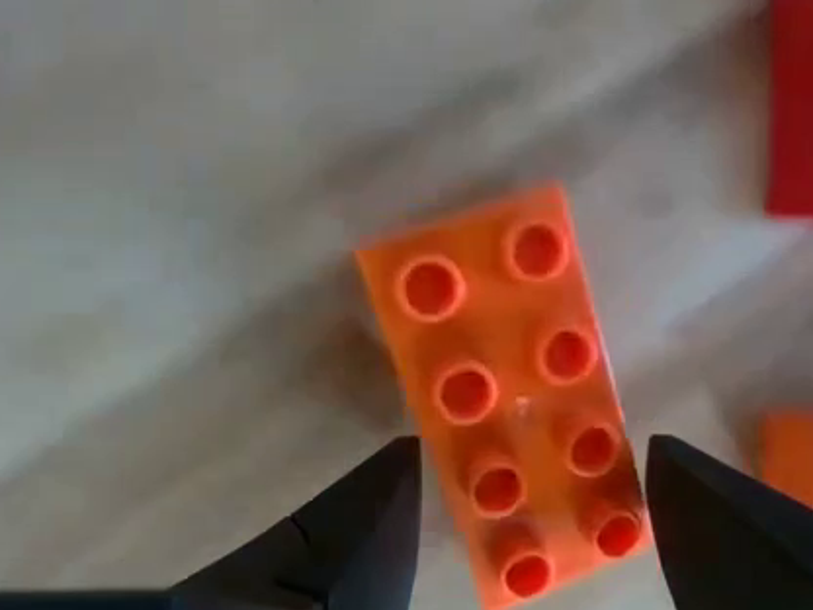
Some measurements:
Prompt: What is the maximum extent of the orange block? Use inches. Number only.
Response: 2.4

Prompt: How wide does the orange block measure? Use inches. Number only.
Response: 1.2

Prompt: Find the depth of the orange block. Use inches. Number only.
Response: 3.8

